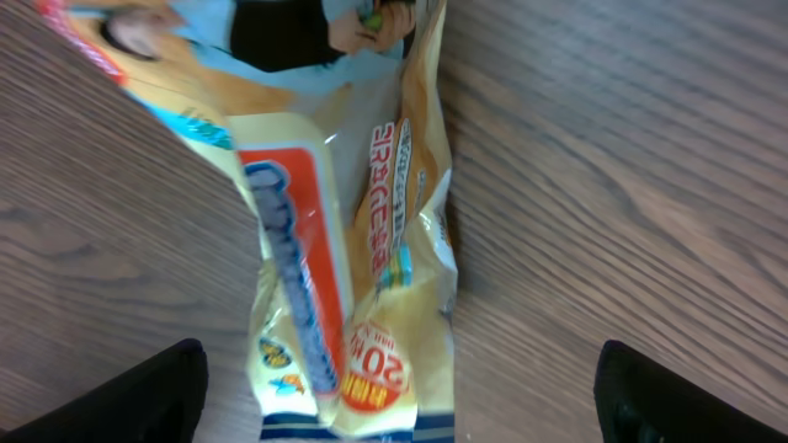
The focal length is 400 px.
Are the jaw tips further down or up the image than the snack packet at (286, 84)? down
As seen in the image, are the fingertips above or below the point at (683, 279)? below
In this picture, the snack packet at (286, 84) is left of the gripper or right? left
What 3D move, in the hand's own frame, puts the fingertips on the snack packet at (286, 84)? 2.3 cm left, 6.1 cm up and 2.1 cm forward
